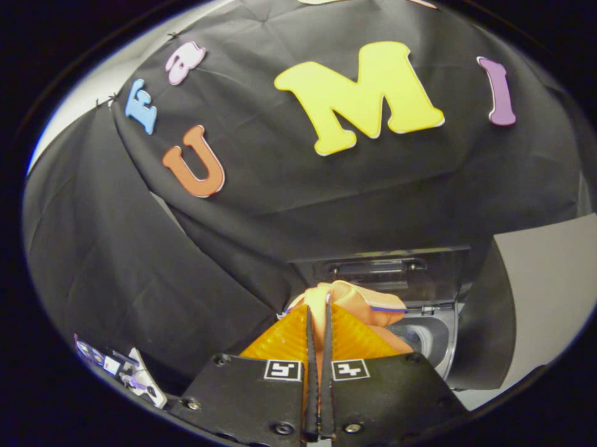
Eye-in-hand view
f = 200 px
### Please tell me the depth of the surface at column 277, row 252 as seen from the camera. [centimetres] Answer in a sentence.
In this image, the depth of the surface at column 277, row 252 is roughly 91.5 centimetres.

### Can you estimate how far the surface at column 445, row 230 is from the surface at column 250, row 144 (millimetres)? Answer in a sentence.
Between the surface at column 250, row 144 and the surface at column 445, row 230, the distance is 743 millimetres.

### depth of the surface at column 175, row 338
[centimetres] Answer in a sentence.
The depth of the surface at column 175, row 338 is 76.3 centimetres.

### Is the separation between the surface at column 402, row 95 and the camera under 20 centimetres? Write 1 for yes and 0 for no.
0

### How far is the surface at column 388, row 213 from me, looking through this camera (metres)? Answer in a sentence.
The surface at column 388, row 213 appears at a camera distance of 0.609 metres.

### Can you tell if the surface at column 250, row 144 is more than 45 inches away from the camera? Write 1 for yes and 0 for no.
0

